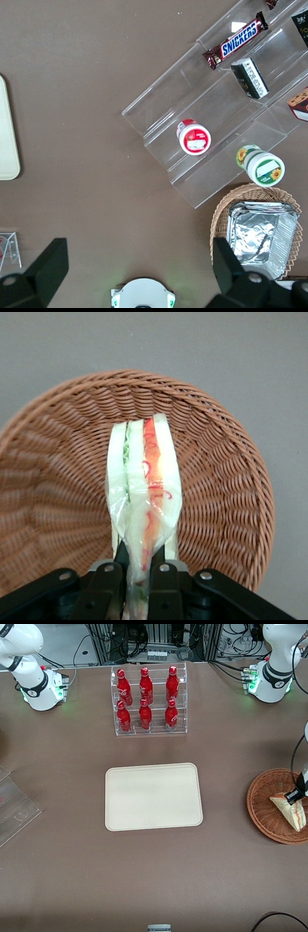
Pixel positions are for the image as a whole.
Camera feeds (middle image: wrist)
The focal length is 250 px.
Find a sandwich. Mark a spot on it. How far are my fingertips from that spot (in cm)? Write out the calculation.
Where the fingertips would meet: at (144, 549), depth ≈ 16.3 cm
Sandwich: at (145, 484), depth ≈ 15.1 cm
Ahead = object depth - fingertip depth = 15.1 - 16.3 = -1.2 cm
Right of the fingertips ≈ 0.2 cm
Down from the fingertips ≈ -4.3 cm
Distance = √(ahead² + right² + down²) = √((-1.2)² + 0.2² + (-4.3)²) = 4.5 cm
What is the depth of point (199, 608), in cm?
10.6
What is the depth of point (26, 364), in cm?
28.4
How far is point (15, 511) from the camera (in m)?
0.263
